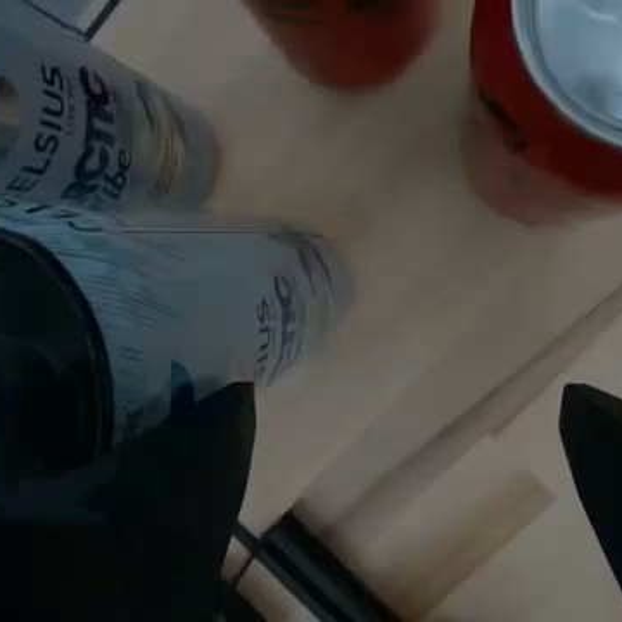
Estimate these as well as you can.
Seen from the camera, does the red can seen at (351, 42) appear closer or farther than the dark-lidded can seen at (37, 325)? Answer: Farther
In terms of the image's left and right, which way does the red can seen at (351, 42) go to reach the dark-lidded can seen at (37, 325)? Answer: Left
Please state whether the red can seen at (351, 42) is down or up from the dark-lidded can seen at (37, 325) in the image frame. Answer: Up
